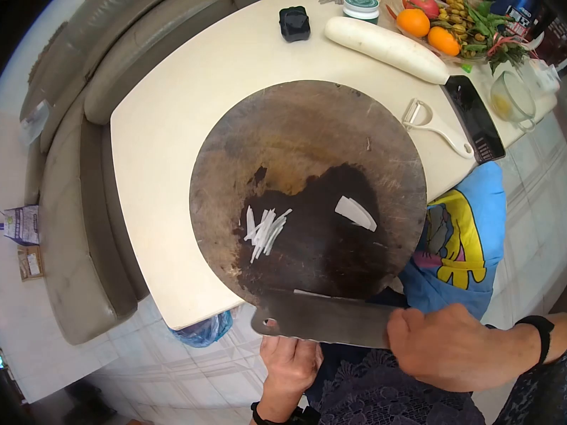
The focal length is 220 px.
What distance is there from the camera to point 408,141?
0.746 ft

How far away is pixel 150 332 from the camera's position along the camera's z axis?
925 millimetres

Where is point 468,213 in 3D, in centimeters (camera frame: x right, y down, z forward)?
(26.0, -0.2, 22.7)

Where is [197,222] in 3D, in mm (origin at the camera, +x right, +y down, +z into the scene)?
(-118, 13, 283)

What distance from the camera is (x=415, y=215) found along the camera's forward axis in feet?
0.727

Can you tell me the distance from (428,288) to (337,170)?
26.1cm

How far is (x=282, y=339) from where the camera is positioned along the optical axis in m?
0.198

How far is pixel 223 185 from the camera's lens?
27.9 cm

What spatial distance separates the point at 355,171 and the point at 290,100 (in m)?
0.128

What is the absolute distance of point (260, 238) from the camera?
0.258 m

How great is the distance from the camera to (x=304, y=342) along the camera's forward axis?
198 millimetres

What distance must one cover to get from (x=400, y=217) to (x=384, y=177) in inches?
2.00

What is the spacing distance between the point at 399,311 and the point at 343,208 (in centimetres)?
12.8

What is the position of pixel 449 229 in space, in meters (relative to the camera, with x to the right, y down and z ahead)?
(0.266, 0.024, 0.277)

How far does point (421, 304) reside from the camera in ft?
0.994

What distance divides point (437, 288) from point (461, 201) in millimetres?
148

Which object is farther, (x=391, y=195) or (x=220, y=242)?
(x=220, y=242)

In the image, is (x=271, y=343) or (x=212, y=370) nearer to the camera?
(x=271, y=343)

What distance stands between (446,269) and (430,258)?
0.051m

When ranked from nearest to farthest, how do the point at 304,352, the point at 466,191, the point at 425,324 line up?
the point at 425,324 → the point at 304,352 → the point at 466,191

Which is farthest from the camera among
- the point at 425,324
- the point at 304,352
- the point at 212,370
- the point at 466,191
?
the point at 212,370

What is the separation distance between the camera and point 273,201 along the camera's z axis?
261 millimetres
